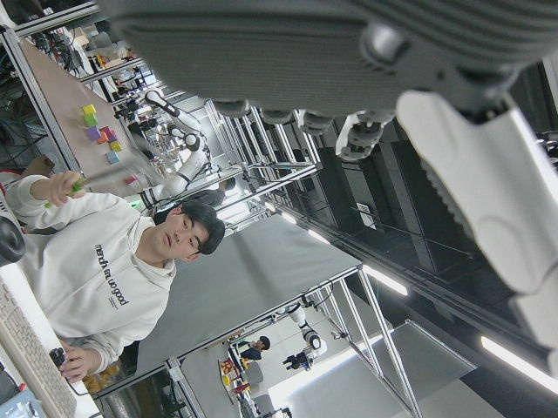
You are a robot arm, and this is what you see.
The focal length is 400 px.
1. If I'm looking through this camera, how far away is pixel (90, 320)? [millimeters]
About 1301 mm from the camera.
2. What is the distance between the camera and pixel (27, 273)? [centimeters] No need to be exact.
Estimated at 124 cm.
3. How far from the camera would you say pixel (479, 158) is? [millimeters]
The camera is 72 mm from pixel (479, 158).
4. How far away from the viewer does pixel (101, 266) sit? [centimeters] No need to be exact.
134 cm.
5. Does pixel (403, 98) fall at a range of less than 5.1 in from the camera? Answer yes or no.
Yes.
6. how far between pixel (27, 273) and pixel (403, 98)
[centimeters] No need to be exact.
Roughly 143 cm.
